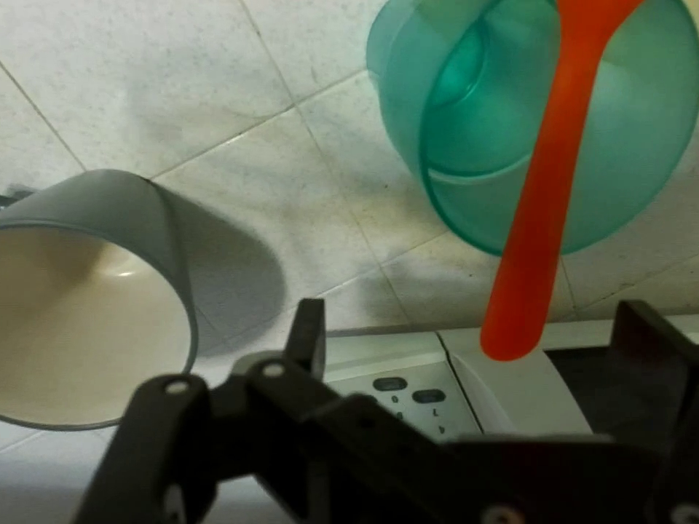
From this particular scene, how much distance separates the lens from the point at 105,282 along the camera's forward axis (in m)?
0.30

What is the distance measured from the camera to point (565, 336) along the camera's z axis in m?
0.34

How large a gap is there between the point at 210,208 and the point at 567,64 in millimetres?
207

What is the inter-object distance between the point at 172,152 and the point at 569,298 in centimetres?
27.4

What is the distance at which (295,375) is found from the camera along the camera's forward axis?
0.12 m

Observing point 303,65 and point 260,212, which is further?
point 260,212

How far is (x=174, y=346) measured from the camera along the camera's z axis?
232 mm

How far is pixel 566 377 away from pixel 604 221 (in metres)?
0.17

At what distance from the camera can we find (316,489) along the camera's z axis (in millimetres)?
98

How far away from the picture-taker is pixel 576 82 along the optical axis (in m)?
0.14

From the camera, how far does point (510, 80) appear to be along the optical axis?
10.37 inches

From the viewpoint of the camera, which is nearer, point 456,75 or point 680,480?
point 680,480

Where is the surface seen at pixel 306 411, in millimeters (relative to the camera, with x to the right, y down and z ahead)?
(-8, 27, 97)

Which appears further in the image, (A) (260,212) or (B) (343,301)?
(B) (343,301)

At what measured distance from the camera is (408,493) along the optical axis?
2.91 inches

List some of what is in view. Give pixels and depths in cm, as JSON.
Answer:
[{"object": "orange spoon", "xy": [543, 196], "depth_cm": 15.5}]

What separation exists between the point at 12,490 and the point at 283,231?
10.72 inches

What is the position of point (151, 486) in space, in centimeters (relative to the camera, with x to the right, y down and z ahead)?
(-3.0, 3.5, 8.3)
